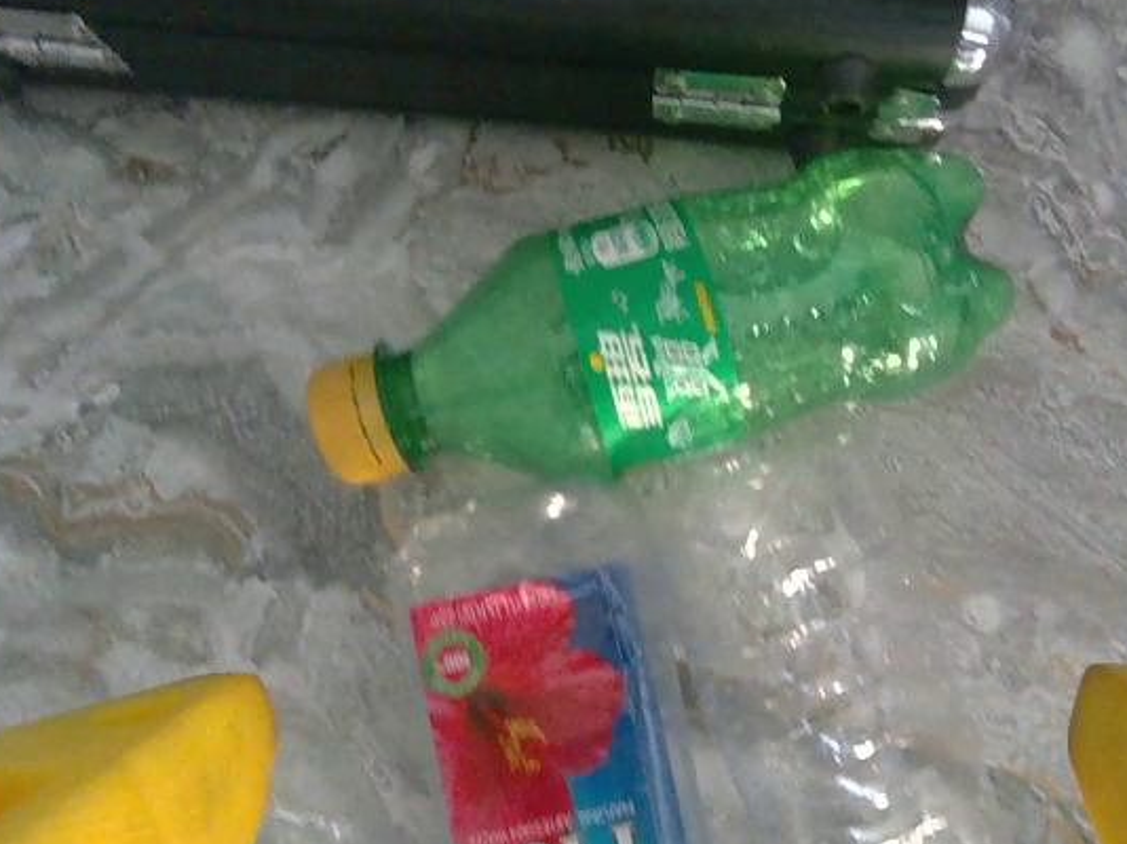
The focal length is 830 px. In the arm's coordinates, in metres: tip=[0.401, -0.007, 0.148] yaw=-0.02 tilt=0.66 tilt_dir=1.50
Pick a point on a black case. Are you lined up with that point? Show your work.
Black case: at (760, 20)
Where the gripper would land if lowered straight down: (650, 640)
Gap right in the picture ≈ 0.024 m
Gap up in the picture ≈ 0.137 m
Picture right, in the arm's axes = (cos(yaw), sin(yaw)) = (cos(-0.02), sin(-0.02)) = (1.000, -0.020)
Picture up, in the arm's axes = (-sin(yaw), cos(yaw)) = (0.020, 1.000)
Move = gap right · picture right + gap up · picture up = 0.024 · (1.000, -0.020) + 0.137 · (0.020, 1.000) = (0.027, 0.137) m
Goal = tip + move = (0.401, -0.007) + (0.027, 0.137) = (0.428, 0.130) m
Length of the move = √(0.027² + 0.137²) = 0.140 m
Lined up (within 0.02 m)? 0.140 ≥ 0.02, so no
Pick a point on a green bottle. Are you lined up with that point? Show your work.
Green bottle: at (657, 332)
Where the gripper would land if lowered straight down: (650, 640)
Gap right in the picture ≈ 0.001 m
Gap up in the picture ≈ 0.065 m
Picture right, in the arm's axes = (cos(yaw), sin(yaw)) = (cos(-0.02), sin(-0.02)) = (1.000, -0.020)
Picture up, in the arm's axes = (-sin(yaw), cos(yaw)) = (0.020, 1.000)
Move = gap right · picture right + gap up · picture up = 0.001 · (1.000, -0.020) + 0.065 · (0.020, 1.000) = (0.002, 0.065) m
Goal = tip + move = (0.401, -0.007) + (0.002, 0.065) = (0.403, 0.058) m
Length of the move = √(0.002² + 0.065²) = 0.065 m
Lined up (within 0.02 m)? 0.065 ≥ 0.02, so no
